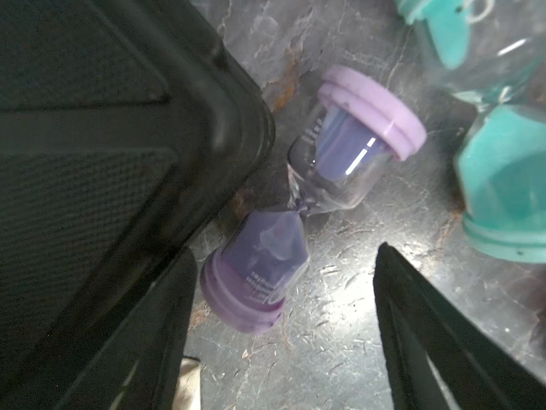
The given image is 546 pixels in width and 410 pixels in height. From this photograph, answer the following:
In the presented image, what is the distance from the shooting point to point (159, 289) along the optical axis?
74 mm

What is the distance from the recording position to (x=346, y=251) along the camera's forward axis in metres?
0.121

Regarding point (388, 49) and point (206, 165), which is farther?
point (388, 49)

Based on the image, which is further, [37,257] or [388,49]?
[388,49]

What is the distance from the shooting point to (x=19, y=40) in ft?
0.239

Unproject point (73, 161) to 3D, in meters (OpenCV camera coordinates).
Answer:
(-0.060, -0.012, 0.071)

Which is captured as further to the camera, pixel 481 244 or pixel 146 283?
pixel 481 244

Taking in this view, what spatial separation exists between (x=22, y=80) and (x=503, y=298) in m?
0.211

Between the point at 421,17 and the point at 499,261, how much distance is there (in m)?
0.114

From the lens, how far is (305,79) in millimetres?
115

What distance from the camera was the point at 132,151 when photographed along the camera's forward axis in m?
0.069

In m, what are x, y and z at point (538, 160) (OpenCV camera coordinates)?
(0.100, -0.016, 0.082)

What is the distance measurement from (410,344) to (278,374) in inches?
3.17

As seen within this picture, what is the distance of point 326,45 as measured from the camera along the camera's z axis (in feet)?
0.358

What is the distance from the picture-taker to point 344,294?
122mm

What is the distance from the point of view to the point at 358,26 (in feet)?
0.344

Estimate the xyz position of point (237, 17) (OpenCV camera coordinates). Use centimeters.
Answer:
(-1.8, -9.2, 11.8)

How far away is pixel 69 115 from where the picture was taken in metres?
0.071

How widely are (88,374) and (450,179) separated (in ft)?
0.492

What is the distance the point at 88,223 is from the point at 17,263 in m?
0.027

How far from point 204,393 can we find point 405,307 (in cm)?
12.2
